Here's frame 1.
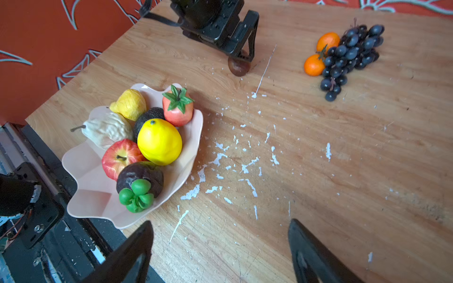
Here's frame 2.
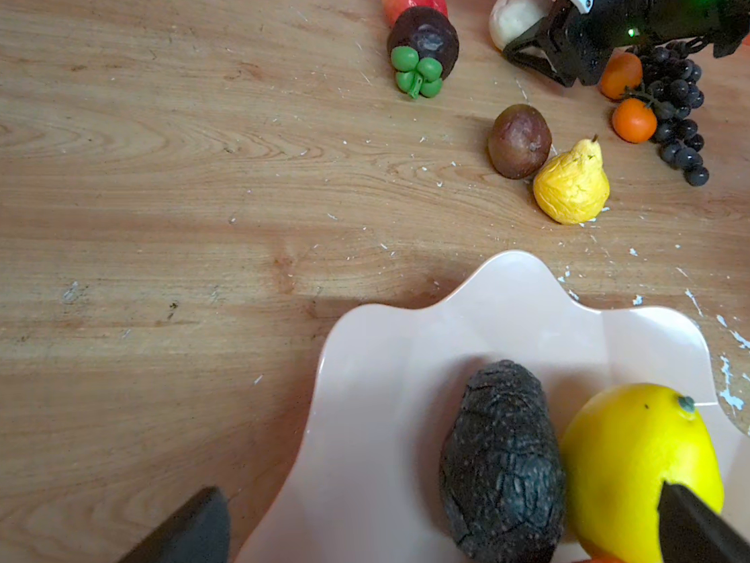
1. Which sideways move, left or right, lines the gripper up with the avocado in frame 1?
Left.
